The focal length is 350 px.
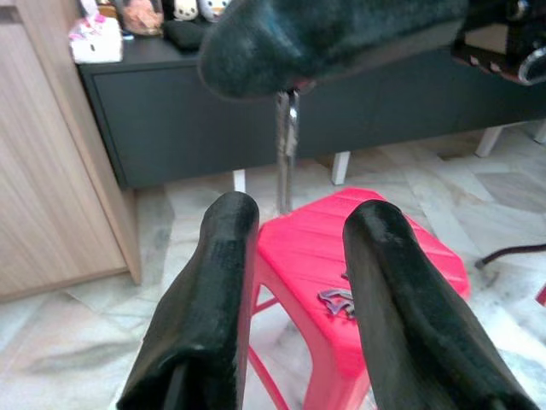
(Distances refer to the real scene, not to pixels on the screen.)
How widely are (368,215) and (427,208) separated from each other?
4.295ft

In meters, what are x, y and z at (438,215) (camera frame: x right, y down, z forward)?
(0.588, 0.036, 1.260)

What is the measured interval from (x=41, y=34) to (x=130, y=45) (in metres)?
0.326

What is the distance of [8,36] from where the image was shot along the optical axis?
0.517m

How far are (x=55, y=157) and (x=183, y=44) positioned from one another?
1.326ft

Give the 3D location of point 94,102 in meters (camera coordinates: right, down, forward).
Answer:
(-0.422, -0.238, 0.781)

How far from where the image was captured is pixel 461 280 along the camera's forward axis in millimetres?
500

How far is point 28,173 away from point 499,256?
122.4cm

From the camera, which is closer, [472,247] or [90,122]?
[90,122]

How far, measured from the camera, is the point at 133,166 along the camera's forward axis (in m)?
0.926

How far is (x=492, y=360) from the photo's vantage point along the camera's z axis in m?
0.058

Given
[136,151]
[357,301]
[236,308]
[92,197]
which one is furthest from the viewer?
[136,151]

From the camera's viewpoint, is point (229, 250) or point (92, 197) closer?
point (229, 250)

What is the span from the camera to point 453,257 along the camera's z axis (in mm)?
532

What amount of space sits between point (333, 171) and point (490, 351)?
4.339 ft

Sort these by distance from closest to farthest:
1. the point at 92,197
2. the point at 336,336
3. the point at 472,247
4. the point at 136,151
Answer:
the point at 336,336 < the point at 92,197 < the point at 136,151 < the point at 472,247

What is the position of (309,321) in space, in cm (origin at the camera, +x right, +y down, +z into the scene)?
(4.1, 15.3, 45.4)

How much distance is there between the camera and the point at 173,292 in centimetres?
6.8

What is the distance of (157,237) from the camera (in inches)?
44.44

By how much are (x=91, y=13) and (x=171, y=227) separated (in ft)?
2.132

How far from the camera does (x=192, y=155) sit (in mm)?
966

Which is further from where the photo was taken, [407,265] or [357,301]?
[357,301]

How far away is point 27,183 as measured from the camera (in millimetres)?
682
